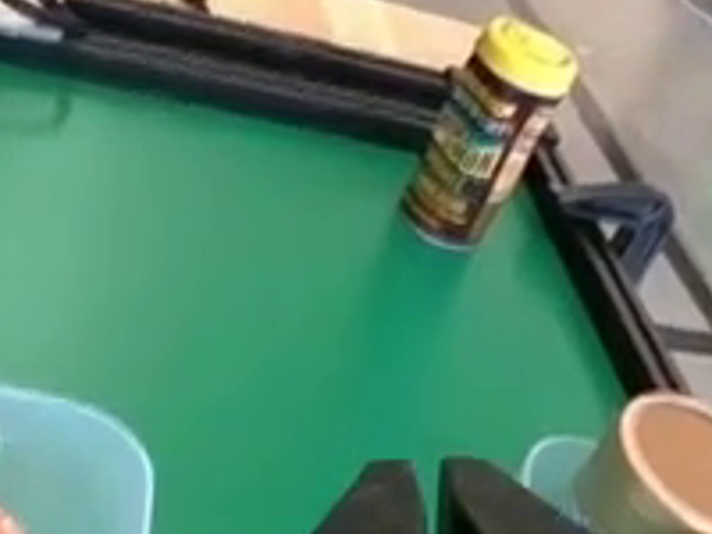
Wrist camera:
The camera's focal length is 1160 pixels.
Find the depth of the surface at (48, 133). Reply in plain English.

The depth is 556 mm.

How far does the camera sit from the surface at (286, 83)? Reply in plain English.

I'd estimate 648 mm.

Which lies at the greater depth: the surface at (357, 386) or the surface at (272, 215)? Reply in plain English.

The surface at (272, 215), I'd say.

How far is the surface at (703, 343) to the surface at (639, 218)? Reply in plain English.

About 1732 mm.

